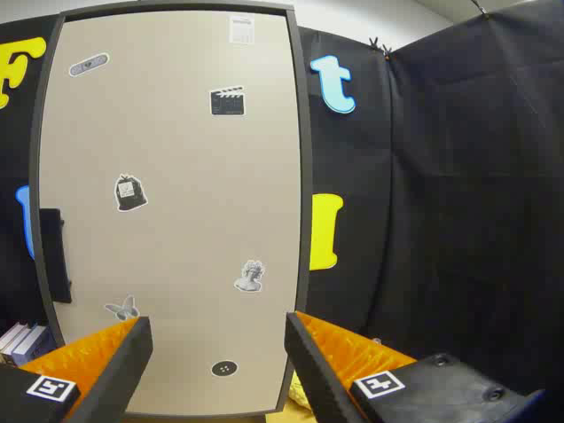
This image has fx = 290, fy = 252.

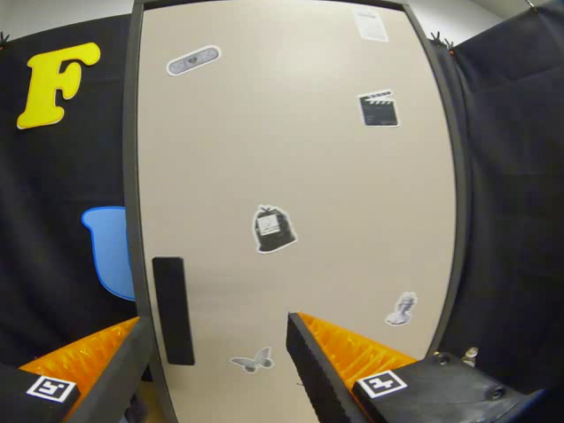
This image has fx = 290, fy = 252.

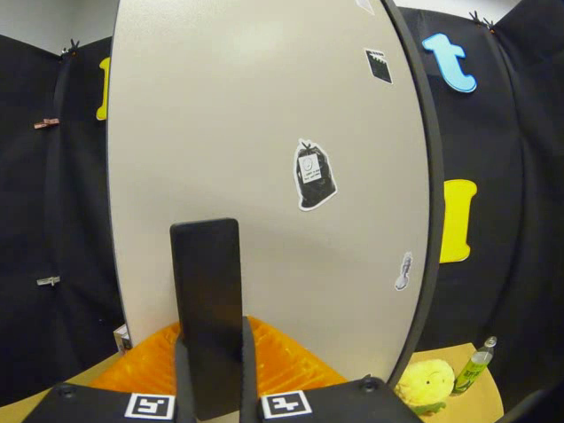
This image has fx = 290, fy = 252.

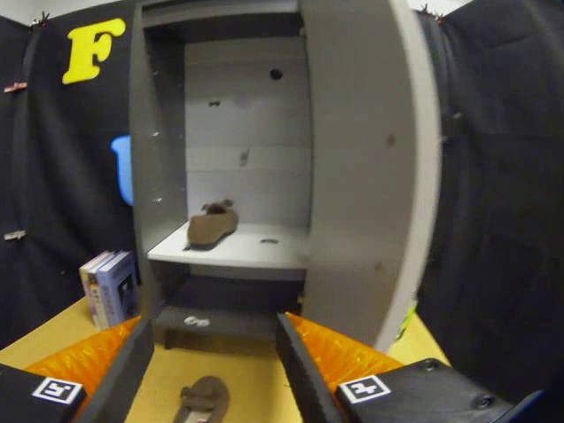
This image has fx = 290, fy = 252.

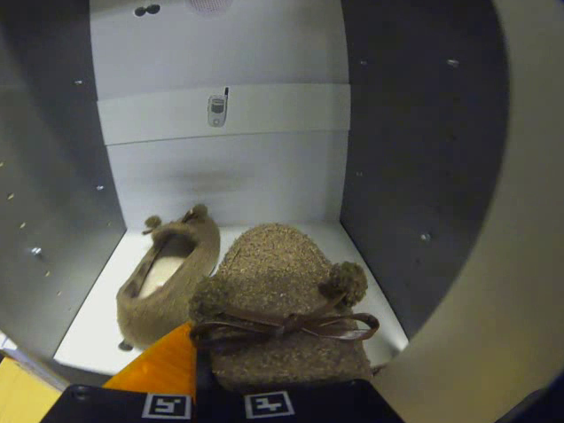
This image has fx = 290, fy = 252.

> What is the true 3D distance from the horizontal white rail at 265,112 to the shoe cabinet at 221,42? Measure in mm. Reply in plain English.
Close to 124 mm.
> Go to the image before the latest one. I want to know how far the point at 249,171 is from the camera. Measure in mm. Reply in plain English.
Estimated at 796 mm.
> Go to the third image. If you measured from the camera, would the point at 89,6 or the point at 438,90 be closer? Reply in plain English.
The nearer one is the point at 438,90.
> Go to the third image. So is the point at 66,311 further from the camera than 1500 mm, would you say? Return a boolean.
false
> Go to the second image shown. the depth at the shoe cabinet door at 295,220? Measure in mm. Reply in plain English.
Around 294 mm.
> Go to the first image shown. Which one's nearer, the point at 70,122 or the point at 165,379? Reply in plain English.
The point at 70,122, by the look of it.
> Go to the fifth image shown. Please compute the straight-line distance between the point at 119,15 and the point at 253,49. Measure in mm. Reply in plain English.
Best guess: 198 mm.
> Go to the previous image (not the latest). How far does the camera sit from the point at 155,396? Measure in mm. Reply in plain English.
461 mm from the camera.
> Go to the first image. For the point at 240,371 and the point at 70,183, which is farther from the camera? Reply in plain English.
The point at 240,371 is further.
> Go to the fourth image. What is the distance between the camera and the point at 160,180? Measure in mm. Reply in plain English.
Maybe 622 mm.
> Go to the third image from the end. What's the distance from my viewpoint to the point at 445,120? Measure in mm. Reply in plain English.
Around 838 mm.
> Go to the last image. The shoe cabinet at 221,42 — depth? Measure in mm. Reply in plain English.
Roughly 311 mm from the viewpoint.
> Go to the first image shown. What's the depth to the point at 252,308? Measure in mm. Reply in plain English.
Around 369 mm.
